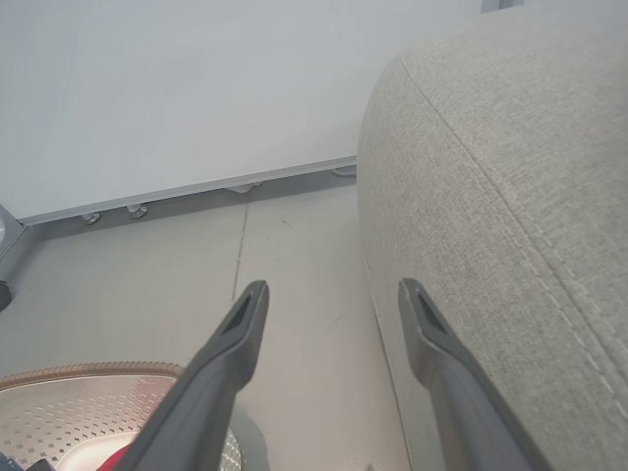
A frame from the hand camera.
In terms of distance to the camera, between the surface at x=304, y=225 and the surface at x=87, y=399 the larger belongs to the surface at x=304, y=225.
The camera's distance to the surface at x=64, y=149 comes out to 23.8 inches.
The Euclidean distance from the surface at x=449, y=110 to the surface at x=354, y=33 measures 16.4 inches.
